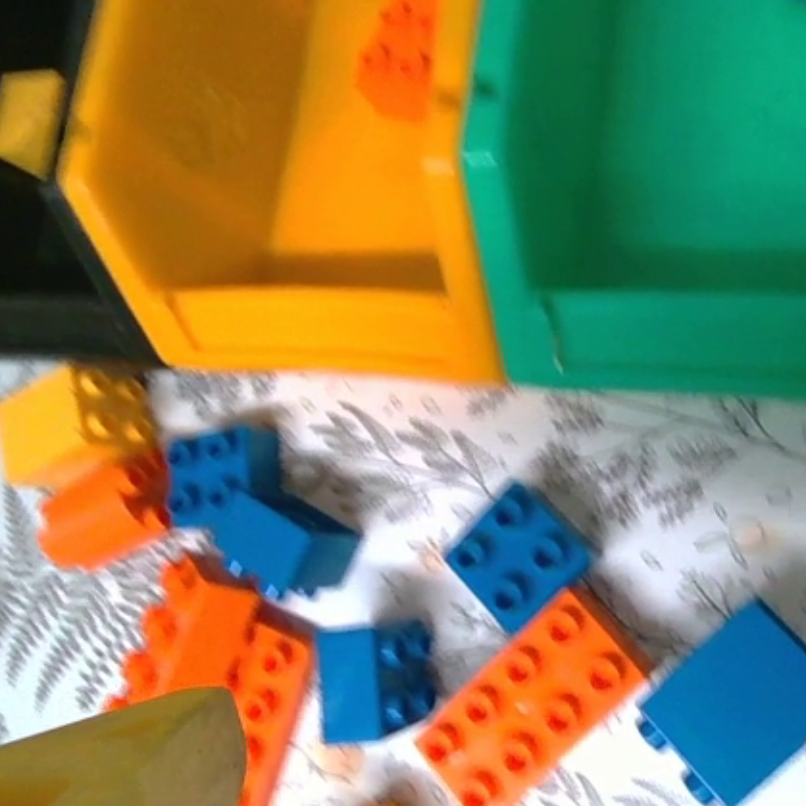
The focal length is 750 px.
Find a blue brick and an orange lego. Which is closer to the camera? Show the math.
Blue brick: pixel (735, 703), depth ≈ 17.3 cm
Orange lego: pixel (570, 668), depth ≈ 20.0 cm
Compare the depths: 17.3 < 20.0
Answer: blue brick
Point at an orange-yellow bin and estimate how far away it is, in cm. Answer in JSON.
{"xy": [277, 226], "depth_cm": 27.5}
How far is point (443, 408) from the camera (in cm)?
24.6
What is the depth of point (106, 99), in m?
0.209
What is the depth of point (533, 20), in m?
0.173
